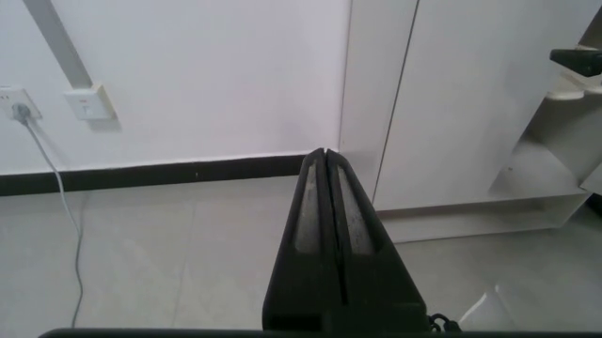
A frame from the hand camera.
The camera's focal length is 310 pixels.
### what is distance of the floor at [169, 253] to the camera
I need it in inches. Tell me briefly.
Along the camera's viewing axis, the floor at [169, 253] is 25.8 inches out.

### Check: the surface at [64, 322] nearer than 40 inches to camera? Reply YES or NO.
YES

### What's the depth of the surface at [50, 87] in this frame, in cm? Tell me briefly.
The surface at [50, 87] appears at a camera distance of 59.5 centimeters.

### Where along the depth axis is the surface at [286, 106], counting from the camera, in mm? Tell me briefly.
Seen from the camera, the surface at [286, 106] lies at a depth of 680 millimeters.

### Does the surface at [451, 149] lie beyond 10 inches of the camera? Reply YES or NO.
YES

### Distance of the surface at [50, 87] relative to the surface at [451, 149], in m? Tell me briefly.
The estimated distance from the surface at [50, 87] to the surface at [451, 149] is 0.755 meters.

